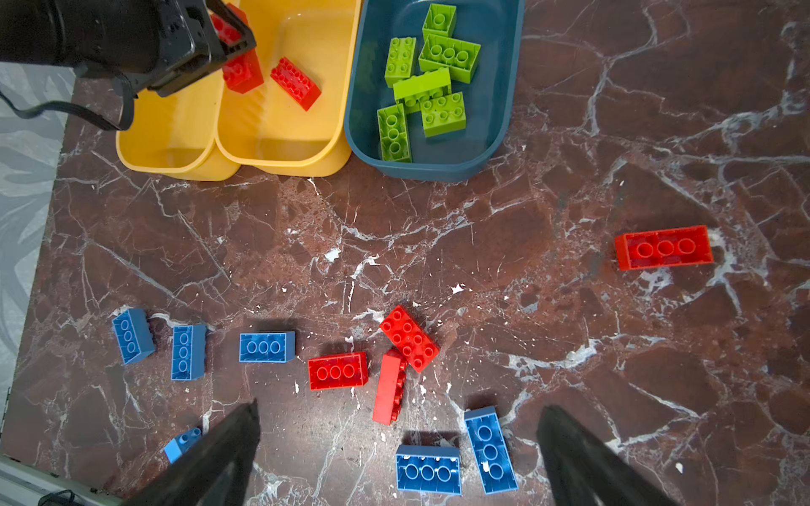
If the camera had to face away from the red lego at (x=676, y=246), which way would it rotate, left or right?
Left.

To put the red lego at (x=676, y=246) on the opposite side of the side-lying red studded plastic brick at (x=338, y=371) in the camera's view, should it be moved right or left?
Left.

